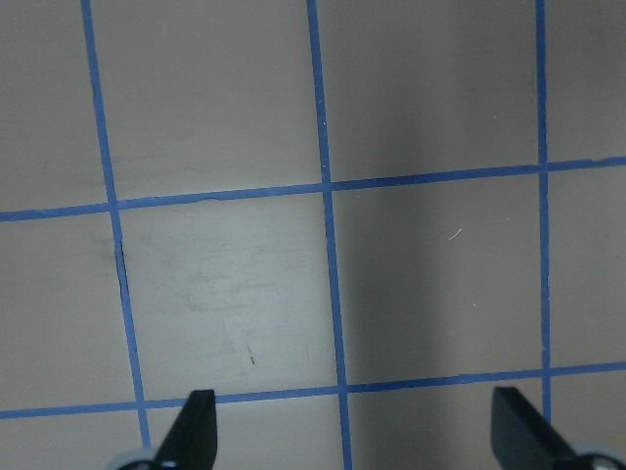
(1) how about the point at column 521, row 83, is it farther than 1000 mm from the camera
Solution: No
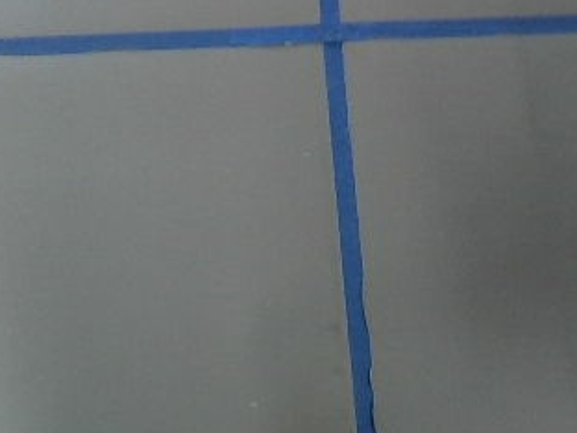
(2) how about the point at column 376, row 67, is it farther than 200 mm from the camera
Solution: Yes
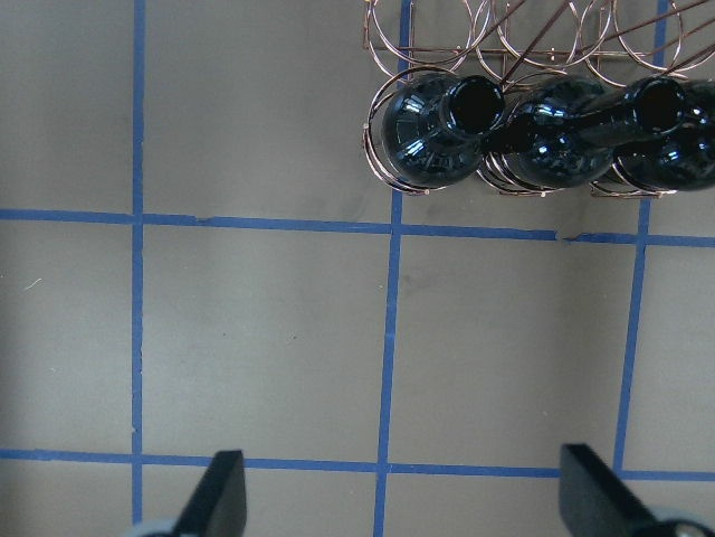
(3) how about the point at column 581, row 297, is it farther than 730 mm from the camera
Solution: No
